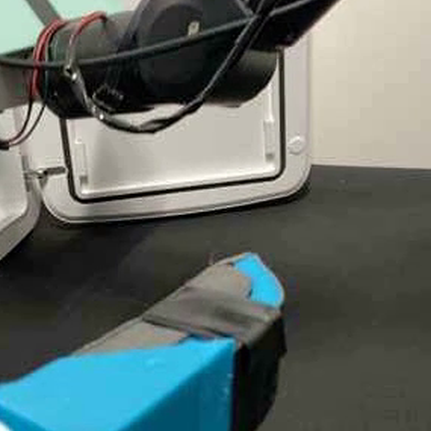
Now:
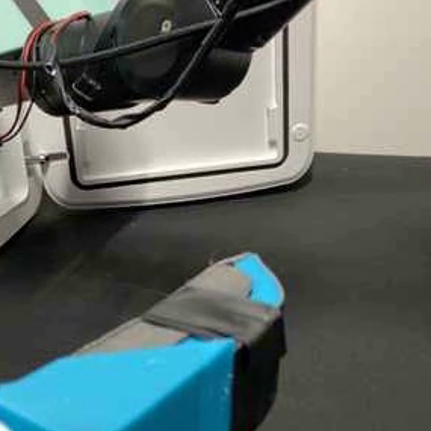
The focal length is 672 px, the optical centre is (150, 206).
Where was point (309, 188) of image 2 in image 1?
[306, 200]
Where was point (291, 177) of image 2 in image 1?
[288, 190]
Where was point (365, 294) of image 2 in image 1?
[363, 307]
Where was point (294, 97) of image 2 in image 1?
[291, 110]
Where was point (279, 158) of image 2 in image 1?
[276, 170]
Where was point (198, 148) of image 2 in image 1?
[197, 162]
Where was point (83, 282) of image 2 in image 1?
[82, 296]
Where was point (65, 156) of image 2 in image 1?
[64, 170]
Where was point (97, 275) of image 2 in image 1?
[96, 290]
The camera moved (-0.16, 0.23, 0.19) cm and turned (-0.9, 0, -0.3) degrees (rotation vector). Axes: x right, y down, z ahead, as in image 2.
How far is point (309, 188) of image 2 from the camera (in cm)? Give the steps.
Match in image 1: (306, 200)
Lens distortion: small
Corrected for the turn = (306, 200) rotated by (0.9, 0, 0.3) degrees = (306, 190)
Parallax in x = 306 − 309 = -3 px, too small to triangulate
Depth ≈ 65.5 cm
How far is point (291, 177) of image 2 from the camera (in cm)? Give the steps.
Match in image 1: (288, 190)
Lens distortion: small
Corrected for the turn = (288, 190) rotated by (0.9, 0, 0.3) degrees = (288, 180)
Parallax in x = 288 − 291 = -3 px, too small to triangulate
Depth ≈ 64.7 cm
